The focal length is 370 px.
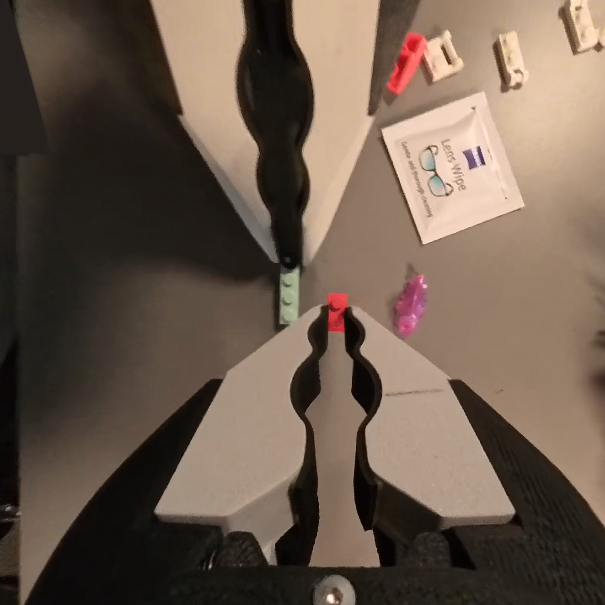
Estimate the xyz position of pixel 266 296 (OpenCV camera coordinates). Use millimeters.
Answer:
(-16, -1, 175)

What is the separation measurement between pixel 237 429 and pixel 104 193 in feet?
0.495

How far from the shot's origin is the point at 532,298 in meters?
0.163

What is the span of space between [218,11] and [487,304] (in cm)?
14.5

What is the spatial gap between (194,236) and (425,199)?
0.108m

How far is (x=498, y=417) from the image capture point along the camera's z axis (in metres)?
0.078

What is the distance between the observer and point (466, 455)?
0.226 feet

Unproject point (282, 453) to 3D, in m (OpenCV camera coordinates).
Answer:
(-0.004, 0.032, 0.073)

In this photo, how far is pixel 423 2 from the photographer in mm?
183

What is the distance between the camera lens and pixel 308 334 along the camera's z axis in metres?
0.115

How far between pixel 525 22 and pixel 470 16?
0.084ft

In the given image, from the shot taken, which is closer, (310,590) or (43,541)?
(310,590)

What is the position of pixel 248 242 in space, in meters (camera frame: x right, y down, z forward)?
(-0.024, -0.026, 0.178)

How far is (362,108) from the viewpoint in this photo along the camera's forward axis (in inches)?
5.01

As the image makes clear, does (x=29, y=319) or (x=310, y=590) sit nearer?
(x=310, y=590)

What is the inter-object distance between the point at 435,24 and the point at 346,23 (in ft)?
0.310

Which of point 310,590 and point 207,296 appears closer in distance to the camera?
point 310,590

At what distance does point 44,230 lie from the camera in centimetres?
18.7

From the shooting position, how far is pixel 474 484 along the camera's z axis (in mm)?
63

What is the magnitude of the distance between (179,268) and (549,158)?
17.9cm

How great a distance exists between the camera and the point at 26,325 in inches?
7.21
